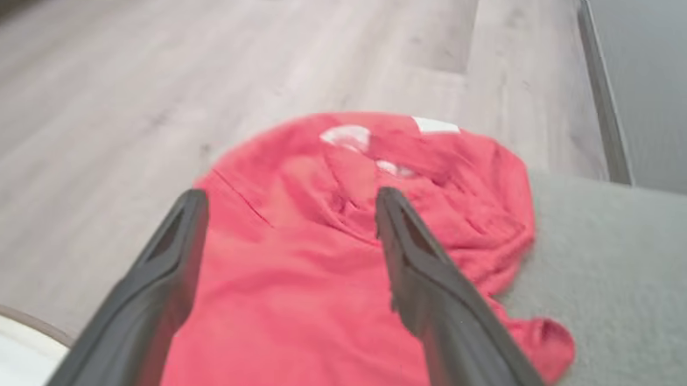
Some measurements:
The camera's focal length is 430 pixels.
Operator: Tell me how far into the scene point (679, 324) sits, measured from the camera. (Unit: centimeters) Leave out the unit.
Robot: 25.2
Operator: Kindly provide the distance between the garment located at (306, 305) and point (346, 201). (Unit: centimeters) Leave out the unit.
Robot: 7.7
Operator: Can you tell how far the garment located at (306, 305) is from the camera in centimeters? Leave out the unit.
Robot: 24.9
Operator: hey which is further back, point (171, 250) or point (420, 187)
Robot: point (420, 187)
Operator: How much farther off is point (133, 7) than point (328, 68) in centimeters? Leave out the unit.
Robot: 25.4
